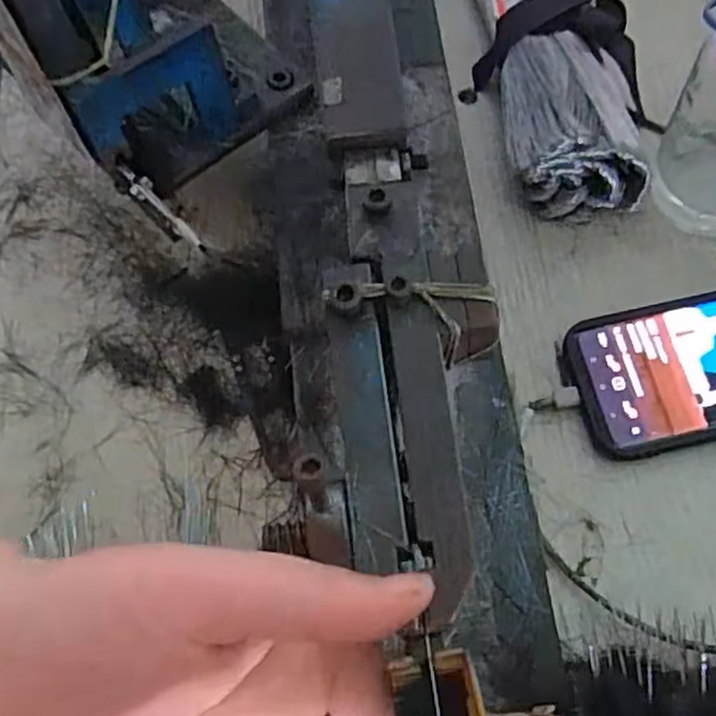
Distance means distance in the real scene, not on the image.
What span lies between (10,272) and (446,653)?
36.4 centimetres

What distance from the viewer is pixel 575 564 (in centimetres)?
32.8

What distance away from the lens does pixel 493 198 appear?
435 mm

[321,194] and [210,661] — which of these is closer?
[210,661]

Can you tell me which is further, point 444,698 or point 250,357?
point 250,357

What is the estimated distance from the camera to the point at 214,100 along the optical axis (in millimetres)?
364

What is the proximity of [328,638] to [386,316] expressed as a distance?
0.330ft

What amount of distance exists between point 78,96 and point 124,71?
0.073 ft

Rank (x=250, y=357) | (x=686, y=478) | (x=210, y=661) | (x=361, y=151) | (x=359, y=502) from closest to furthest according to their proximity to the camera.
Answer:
(x=210, y=661) < (x=359, y=502) < (x=361, y=151) < (x=686, y=478) < (x=250, y=357)

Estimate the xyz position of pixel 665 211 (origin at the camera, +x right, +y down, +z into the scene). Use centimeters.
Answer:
(17.8, -8.4, 40.2)

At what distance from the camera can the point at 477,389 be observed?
0.33 metres

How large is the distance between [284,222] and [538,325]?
0.14 metres

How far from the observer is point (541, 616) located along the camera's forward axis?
0.927ft

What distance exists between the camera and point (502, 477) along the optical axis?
308 millimetres

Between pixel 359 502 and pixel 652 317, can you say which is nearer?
pixel 359 502

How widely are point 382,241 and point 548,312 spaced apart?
7.08 inches

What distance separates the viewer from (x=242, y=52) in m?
0.41

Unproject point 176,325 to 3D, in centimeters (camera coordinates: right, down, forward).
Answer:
(-9.9, -1.6, 41.1)

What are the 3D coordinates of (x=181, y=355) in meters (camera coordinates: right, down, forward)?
(-0.095, 0.000, 0.404)

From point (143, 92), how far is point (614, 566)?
308mm

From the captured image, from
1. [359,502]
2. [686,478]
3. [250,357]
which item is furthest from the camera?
[250,357]

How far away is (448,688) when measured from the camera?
0.599 ft

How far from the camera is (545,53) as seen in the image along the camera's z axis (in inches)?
16.56
